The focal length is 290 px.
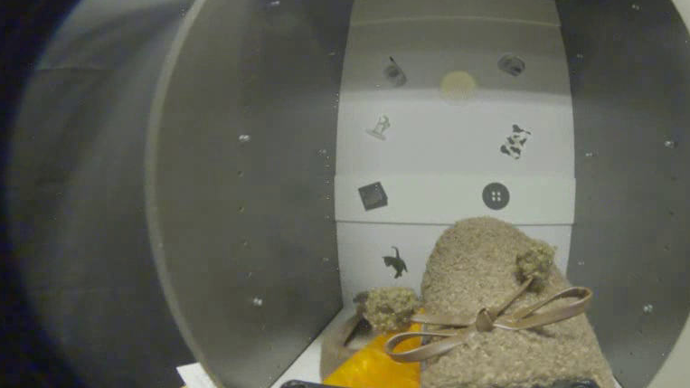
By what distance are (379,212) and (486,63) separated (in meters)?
0.277

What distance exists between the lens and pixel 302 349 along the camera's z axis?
30.7cm

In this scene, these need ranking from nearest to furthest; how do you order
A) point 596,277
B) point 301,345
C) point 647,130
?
point 647,130 < point 596,277 < point 301,345

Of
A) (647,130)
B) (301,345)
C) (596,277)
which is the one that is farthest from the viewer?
(301,345)

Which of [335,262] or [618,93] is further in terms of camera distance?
[335,262]

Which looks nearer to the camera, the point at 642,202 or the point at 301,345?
the point at 642,202

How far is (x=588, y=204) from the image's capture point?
0.835 ft

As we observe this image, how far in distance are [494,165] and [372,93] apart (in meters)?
0.201

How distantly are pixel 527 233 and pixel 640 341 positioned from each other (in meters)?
0.217

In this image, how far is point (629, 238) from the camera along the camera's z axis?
0.563ft

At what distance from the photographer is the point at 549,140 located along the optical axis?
29.8cm

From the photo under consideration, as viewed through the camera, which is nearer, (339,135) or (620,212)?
(620,212)

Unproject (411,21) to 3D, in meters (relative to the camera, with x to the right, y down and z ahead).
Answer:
(0.078, -0.303, 0.362)

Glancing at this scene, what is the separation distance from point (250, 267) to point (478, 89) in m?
0.361

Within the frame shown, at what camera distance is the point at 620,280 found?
6.93 inches

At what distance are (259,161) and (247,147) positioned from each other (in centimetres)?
2.1

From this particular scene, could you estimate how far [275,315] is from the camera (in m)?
0.278

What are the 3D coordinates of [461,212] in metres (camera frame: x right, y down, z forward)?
(0.143, 0.027, 0.340)

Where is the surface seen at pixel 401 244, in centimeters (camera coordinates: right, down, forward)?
(7.2, 7.6, 37.3)

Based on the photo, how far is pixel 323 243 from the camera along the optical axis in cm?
38.0

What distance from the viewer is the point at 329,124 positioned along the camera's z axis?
1.270 feet

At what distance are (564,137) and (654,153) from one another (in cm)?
15.9

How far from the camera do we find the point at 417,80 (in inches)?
14.18
